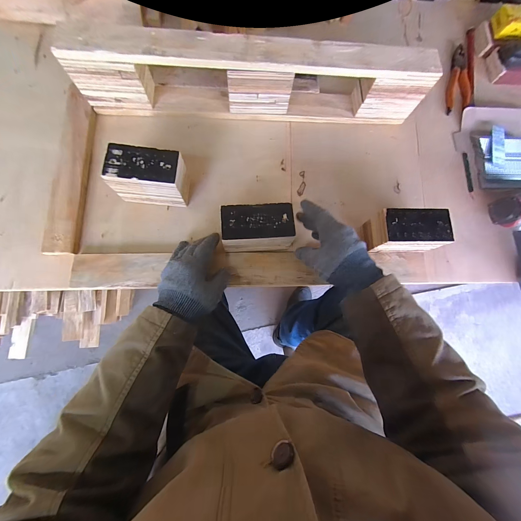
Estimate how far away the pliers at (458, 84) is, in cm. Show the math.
Opposite edges: (462, 45), (462, 109)
True size across the view ≈ 15.2 cm
Size in the image = 109 - 45 = 64 px
Focal length ≈ 240 px
Distance from the camera = focal length · true size / size in the image = 240 · 15.2 / 64 = 57.0 cm
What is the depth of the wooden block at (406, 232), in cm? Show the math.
Opposite edges: (358, 231), (452, 229)
True size across the view ≈ 17.7 cm
Size in the image = √((452 - 358)² + (231 - 229)²) = 94 px
Distance from the camera = focal length · true size / size in the image = 240 · 17.7 / 94 = 45.2 cm
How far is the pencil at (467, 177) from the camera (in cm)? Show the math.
Opposite edges: (464, 152), (472, 197)
True size across the view ≈ 10.1 cm
Size in the image = √((472 - 464)² + (197 - 152)²) = 46 px
Distance from the camera = focal length · true size / size in the image = 240 · 10.1 / 46 = 52.7 cm
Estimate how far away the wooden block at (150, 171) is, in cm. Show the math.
Opposite edges: (101, 173), (188, 184)
True size across the view ≈ 15.5 cm
Size in the image = √((188 - 101)² + (184 - 173)²) = 88 px
Distance from the camera = focal length · true size / size in the image = 240 · 15.5 / 88 = 42.3 cm
